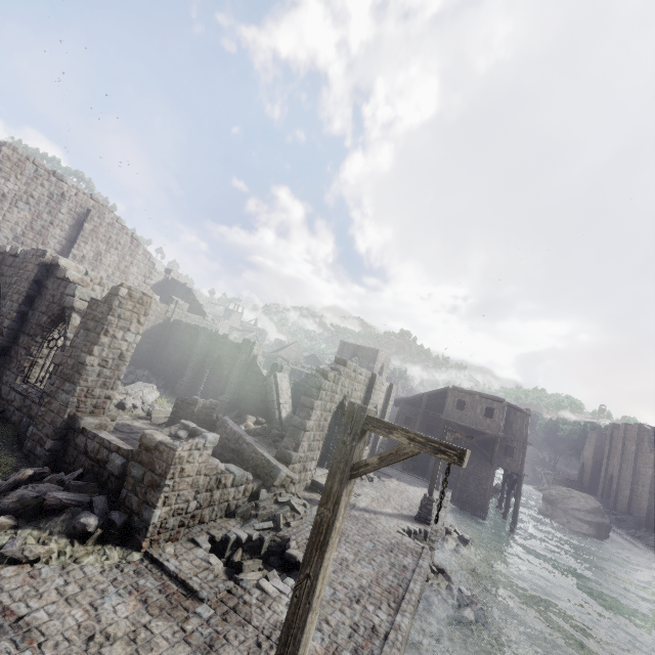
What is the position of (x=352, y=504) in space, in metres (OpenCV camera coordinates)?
(1.18, 8.30, 15.41)

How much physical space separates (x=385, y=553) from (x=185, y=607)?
7495 millimetres

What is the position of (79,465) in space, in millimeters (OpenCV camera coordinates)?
(-7170, 3977, 9461)

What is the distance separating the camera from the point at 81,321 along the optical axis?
35.7 ft

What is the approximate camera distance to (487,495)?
2867 cm

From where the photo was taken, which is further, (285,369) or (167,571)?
(285,369)

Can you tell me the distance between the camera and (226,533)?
948 cm

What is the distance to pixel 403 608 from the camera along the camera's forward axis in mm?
8508

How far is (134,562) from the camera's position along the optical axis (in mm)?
7246

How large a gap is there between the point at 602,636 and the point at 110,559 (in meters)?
21.3

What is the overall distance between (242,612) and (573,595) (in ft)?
72.4

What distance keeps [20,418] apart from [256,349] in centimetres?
1550

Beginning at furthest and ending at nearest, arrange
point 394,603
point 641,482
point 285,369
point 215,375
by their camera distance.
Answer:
point 641,482 > point 285,369 > point 215,375 > point 394,603

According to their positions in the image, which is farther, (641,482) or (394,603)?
(641,482)

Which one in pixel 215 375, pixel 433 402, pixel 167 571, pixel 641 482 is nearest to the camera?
pixel 167 571

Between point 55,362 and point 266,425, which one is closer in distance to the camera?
point 55,362

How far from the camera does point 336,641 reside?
682 cm

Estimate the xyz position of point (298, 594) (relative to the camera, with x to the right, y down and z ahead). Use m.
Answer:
(-0.35, 3.20, 3.94)

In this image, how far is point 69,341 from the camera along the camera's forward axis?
11.6m

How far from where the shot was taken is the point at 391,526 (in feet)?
47.2

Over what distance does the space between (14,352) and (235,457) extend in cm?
929

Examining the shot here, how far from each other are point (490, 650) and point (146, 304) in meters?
16.7

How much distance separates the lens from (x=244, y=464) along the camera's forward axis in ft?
42.6
